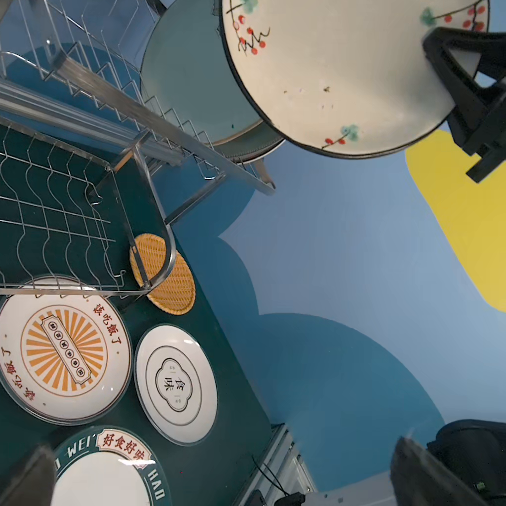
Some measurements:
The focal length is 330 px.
The left-right offset of the cream blossom plate at pixel (330, 5) with respect to the end effector is 8 cm to the right.
Per the wrist feed, pointing the jaws at the cream blossom plate at pixel (330, 5) needs a move up.
